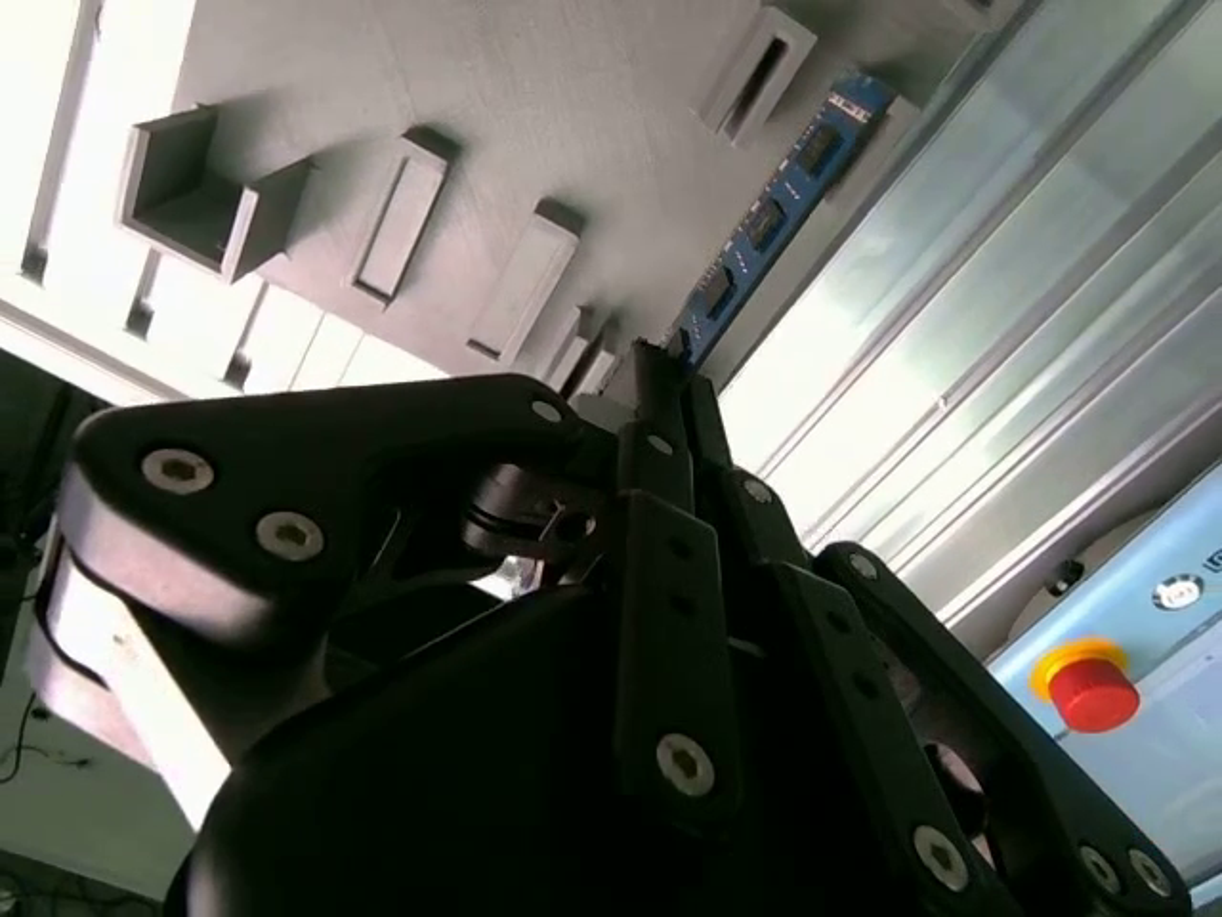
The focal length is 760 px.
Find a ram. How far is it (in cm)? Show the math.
Pixel: (783, 201)
Endpoints: (686, 352), (875, 78)
Apparent span = sqrt((875 - 686)^2 + (352 - 78)^2) = 333 px
Actual span: about 6.6 cm
Distance from the camera = focal length * actual span / apparent span = 760 * 6.6 / 333 = 15.1 cm
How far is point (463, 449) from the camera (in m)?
0.102
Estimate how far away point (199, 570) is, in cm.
6.9
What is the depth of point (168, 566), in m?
0.069
